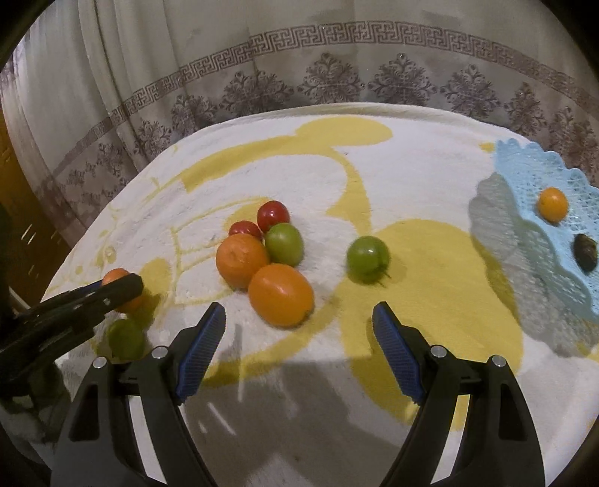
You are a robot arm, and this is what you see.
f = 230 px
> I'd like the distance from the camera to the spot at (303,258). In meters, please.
0.177 m
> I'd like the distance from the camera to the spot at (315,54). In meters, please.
0.345 m
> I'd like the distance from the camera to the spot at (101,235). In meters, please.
0.272 m
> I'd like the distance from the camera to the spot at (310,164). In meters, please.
0.259 m
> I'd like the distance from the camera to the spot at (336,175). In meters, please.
0.235 m
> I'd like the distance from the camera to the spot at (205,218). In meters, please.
0.234 m
